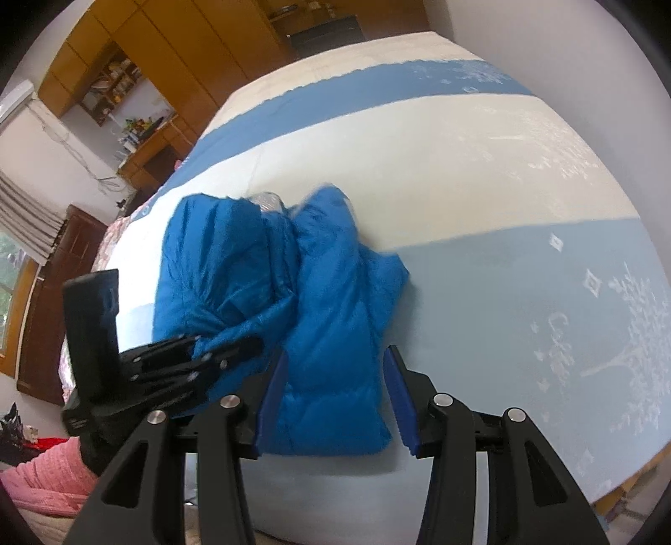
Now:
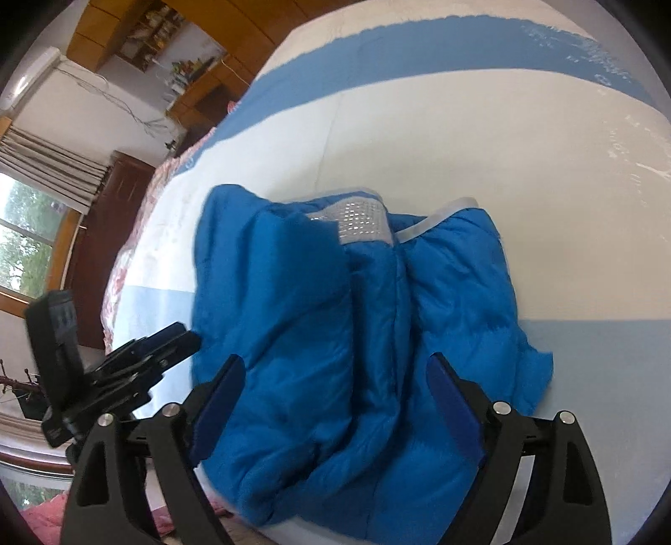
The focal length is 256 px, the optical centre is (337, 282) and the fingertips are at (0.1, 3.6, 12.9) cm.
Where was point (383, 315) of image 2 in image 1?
[279, 247]
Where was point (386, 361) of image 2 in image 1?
[283, 271]
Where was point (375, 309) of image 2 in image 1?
[276, 244]
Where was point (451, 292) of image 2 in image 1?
[316, 234]
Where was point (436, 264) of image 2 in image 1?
[306, 221]
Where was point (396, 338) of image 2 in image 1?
[286, 258]
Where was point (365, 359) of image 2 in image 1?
[274, 274]
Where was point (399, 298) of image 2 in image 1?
[286, 237]
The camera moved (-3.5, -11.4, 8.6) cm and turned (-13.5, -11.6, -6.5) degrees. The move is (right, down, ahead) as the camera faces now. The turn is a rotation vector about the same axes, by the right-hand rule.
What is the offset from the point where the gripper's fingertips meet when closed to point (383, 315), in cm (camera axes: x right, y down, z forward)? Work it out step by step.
Match in image 1: (279, 247)
Lens distortion: small
With the camera's turn undone = (279, 247) rotated by (13.5, 11.6, 6.5) degrees = (338, 180)
Shift in y = 180 − 315 = -135 px
Pixels from centre = 180 − 282 = -102 px
Depth = (focal length × move down − pixels from centre × move ahead) ÷ shift = (256 × (-11.4) − (-102) × 8.6) ÷ (-135) = (-2918.4 − (-877.2)) ÷ (-135) = -2041.2 ÷ (-135) = 15.1 cm
Right of the camera = (x − centre x) × depth ÷ focal length = (383 − 337) × 15.1 ÷ 256 = 2.7 cm
Down from the camera = (y − centre y) × depth ÷ focal length = (315 − 282) × 15.1 ÷ 256 = 1.9 cm
From the fingertips = (right, down, depth) − fingertips = (2.7, 1.9, 15.1) − (0.1, 3.6, 12.9) = (2.6, -1.7, 2.2) cm
Would closing now pinch that exact spot? no
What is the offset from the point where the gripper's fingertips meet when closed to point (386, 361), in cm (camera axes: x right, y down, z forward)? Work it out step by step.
Match in image 1: (283, 271)
Lens distortion: small
With the camera's turn undone = (283, 271) rotated by (13.5, 11.6, 6.5) degrees = (340, 206)
Shift in y = 206 − 361 = -155 px
Pixels from centre = 206 − 282 = -76 px
Depth = (focal length × move down − pixels from centre × move ahead) ÷ shift = (256 × (-11.4) − (-76) × 8.6) ÷ (-155) = (-2918.4 − (-653.6)) ÷ (-155) = -2264.8 ÷ (-155) = 14.6 cm
Right of the camera ≈ 3.0 cm
Down from the camera ≈ 4.7 cm
From the fingertips = (right, down, depth) − fingertips = (3.0, 4.7, 14.6) − (0.1, 3.6, 12.9) = (2.9, 1.1, 1.7) cm
Would closing now pinch that exact spot? maybe
